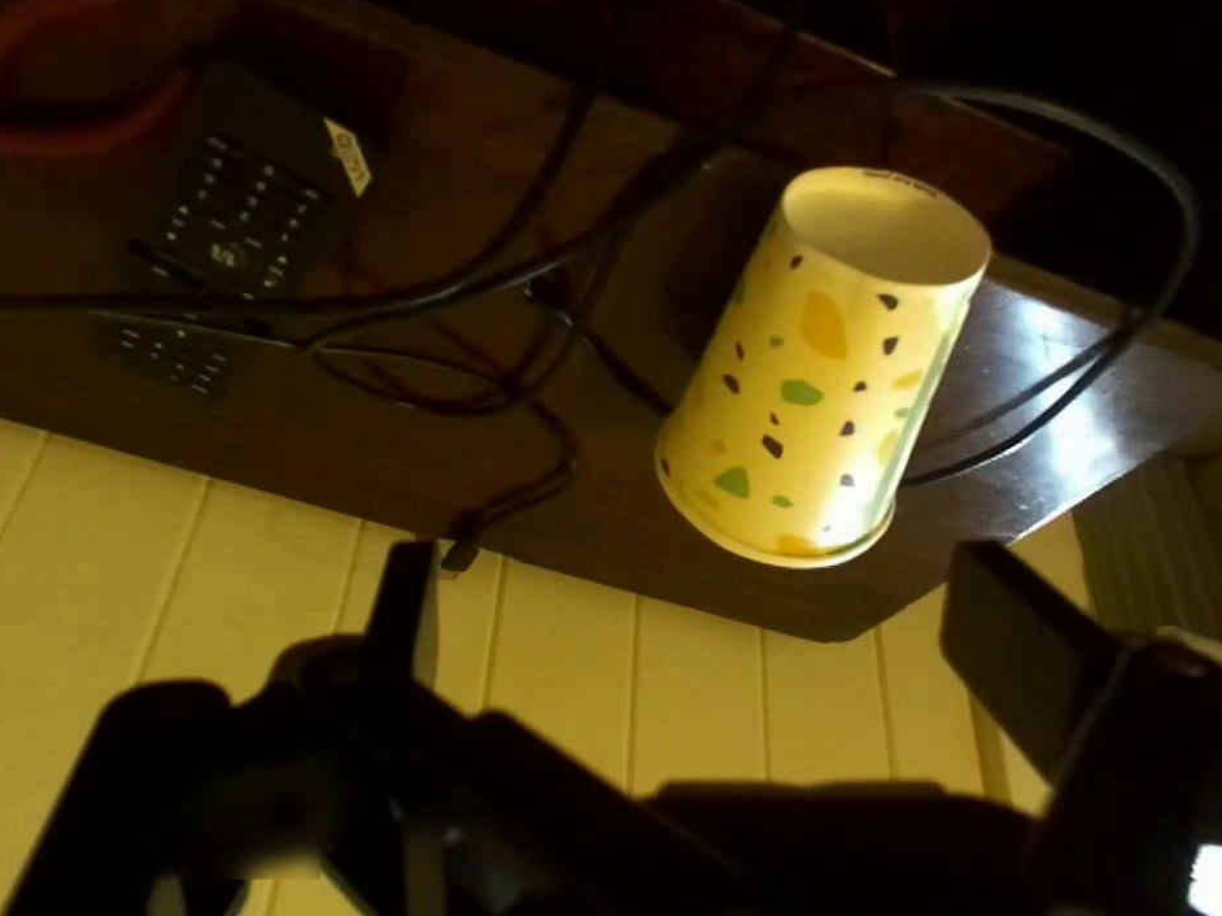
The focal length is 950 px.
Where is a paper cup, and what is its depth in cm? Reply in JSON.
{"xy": [788, 437], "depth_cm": 29.1}
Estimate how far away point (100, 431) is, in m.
0.454
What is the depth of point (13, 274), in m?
0.367
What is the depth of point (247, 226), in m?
0.302
